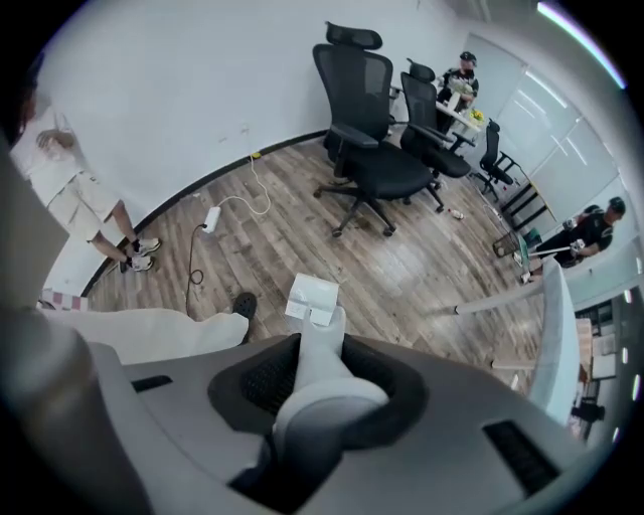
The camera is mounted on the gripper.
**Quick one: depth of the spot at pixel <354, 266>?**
The spot at pixel <354, 266> appears at a camera distance of 94.7 cm.

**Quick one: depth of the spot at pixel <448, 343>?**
The spot at pixel <448, 343> appears at a camera distance of 77.6 cm.

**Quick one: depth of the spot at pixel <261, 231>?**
The spot at pixel <261, 231> appears at a camera distance of 99.5 cm.

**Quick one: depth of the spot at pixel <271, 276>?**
The spot at pixel <271, 276> appears at a camera distance of 88.5 cm.

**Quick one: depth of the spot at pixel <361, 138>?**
The spot at pixel <361, 138> appears at a camera distance of 45.6 cm.

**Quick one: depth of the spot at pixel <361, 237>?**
The spot at pixel <361, 237> appears at a camera distance of 103.1 cm.

